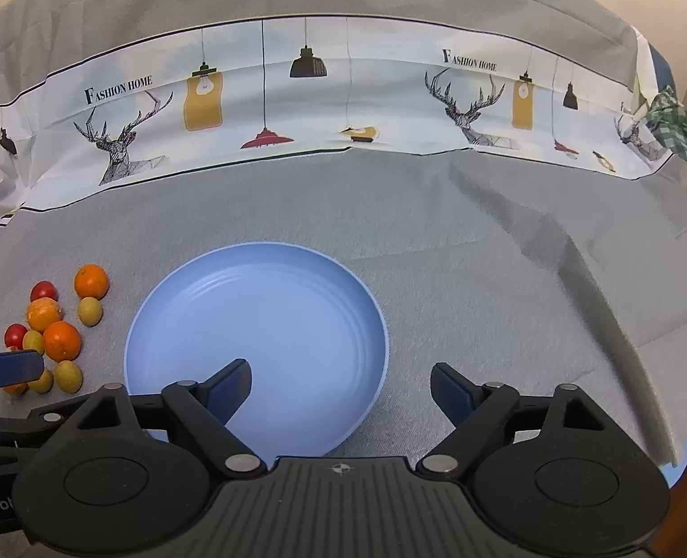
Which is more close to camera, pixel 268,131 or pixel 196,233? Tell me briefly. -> Pixel 196,233.
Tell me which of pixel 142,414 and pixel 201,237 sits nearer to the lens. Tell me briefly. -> Going with pixel 142,414.
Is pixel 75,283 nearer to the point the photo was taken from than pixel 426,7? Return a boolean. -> true
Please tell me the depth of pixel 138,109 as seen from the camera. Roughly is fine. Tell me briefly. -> Roughly 43 centimeters.
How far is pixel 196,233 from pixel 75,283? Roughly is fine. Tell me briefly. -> I'd say 15 centimeters.
